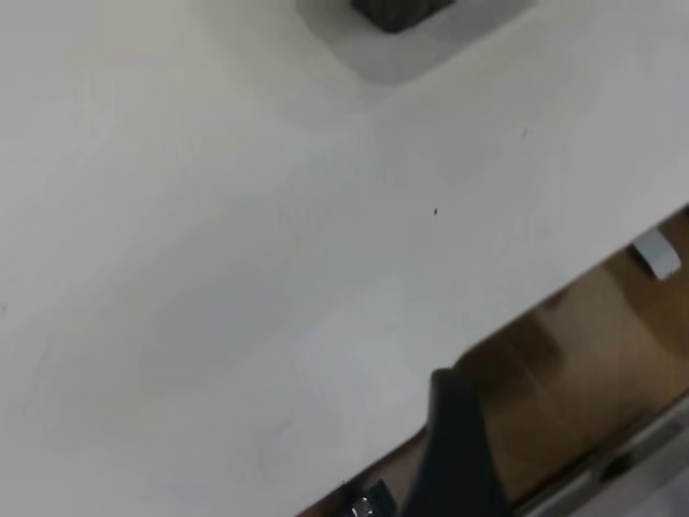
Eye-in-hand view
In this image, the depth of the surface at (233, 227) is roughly 44.2 centimetres.
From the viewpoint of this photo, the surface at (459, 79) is 47.9 centimetres away.
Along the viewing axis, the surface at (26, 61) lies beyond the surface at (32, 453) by 8.7 centimetres.
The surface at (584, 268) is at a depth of 43.3 centimetres.
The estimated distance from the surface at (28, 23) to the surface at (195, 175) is 18.0 centimetres.
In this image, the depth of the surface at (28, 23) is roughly 49.2 centimetres.
